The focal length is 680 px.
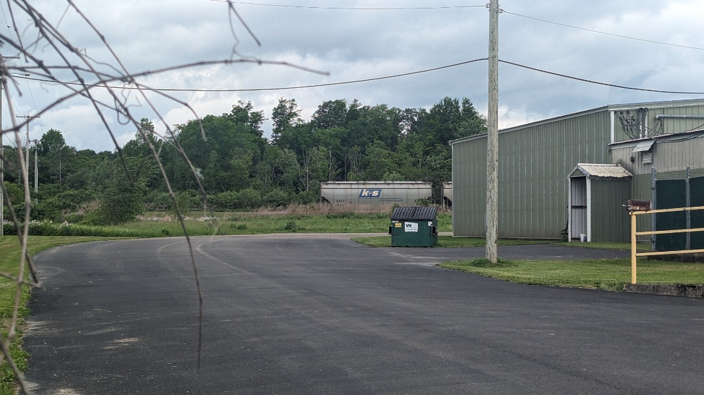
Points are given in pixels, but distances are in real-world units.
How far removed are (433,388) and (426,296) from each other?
20.6 ft

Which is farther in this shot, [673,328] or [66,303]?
[66,303]

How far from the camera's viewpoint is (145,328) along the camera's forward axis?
8781 mm

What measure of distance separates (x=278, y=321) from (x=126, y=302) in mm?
3535

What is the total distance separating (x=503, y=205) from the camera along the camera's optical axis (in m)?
36.6

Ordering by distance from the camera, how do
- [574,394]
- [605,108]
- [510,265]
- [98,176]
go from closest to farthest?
[574,394] → [510,265] → [605,108] → [98,176]

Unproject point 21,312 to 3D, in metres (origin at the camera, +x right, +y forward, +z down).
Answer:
(-5.02, 10.36, 1.76)

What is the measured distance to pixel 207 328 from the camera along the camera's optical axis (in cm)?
859

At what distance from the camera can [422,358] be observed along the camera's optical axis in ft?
22.2

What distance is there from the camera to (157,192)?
147 feet

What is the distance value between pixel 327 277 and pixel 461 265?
509 cm

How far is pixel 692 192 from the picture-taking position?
60.5ft

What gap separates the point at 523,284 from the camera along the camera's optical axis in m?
14.4

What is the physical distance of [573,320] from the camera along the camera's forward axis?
30.1 feet

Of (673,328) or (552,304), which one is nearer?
(673,328)

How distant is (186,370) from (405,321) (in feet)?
11.5

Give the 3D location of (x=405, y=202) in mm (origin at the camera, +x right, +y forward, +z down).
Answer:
(5302, 67938, 455)

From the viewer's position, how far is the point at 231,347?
7.40m

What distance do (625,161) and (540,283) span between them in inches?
651

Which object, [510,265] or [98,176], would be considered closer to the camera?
[510,265]

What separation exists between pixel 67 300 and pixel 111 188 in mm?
40891

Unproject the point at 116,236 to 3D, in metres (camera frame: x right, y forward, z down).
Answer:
(-14.36, 41.50, 2.38)

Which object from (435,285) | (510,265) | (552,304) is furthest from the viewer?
(510,265)
